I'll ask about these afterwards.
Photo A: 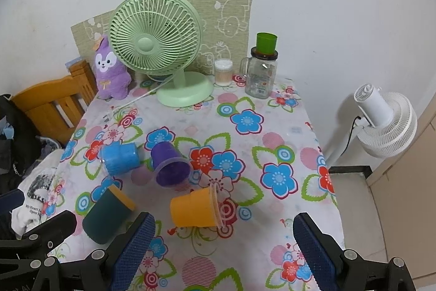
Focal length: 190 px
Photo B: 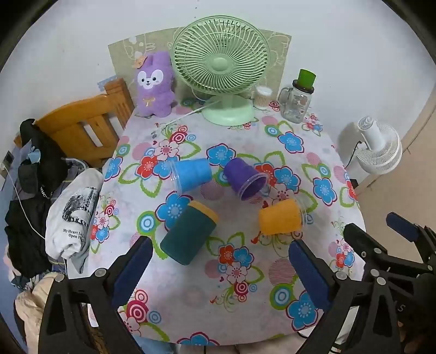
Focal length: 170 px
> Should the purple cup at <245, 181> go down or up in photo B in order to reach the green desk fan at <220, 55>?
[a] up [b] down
a
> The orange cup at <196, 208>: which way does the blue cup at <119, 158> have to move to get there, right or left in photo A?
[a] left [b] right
b
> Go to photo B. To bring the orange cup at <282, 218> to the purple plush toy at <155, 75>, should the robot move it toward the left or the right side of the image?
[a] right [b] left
b
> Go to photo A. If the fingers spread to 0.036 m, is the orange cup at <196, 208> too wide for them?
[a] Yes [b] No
a
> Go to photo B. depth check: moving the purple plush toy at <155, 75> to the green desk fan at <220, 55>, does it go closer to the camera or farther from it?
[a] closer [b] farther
a
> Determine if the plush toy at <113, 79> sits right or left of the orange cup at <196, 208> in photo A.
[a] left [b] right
a
